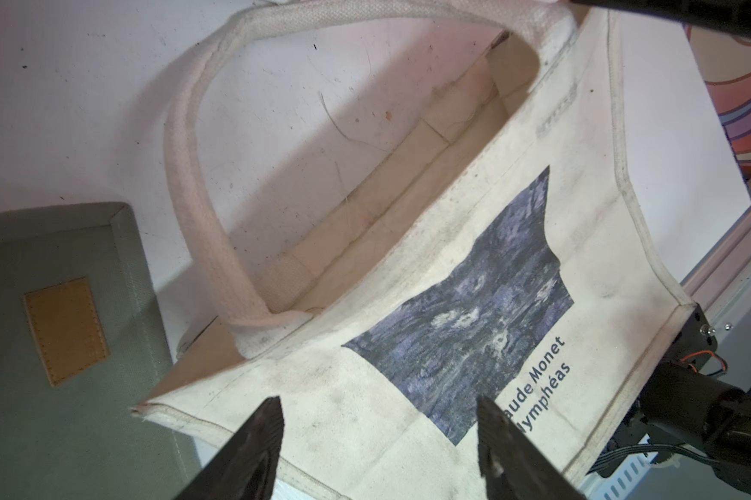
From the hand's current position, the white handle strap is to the right.
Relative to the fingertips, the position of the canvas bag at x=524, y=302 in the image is higher.
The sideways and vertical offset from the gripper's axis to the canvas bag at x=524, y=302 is 139 mm right and 72 mm down.
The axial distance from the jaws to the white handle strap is 105 mm.
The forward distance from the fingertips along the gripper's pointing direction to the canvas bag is 158 mm.
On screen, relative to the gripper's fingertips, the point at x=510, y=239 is higher.
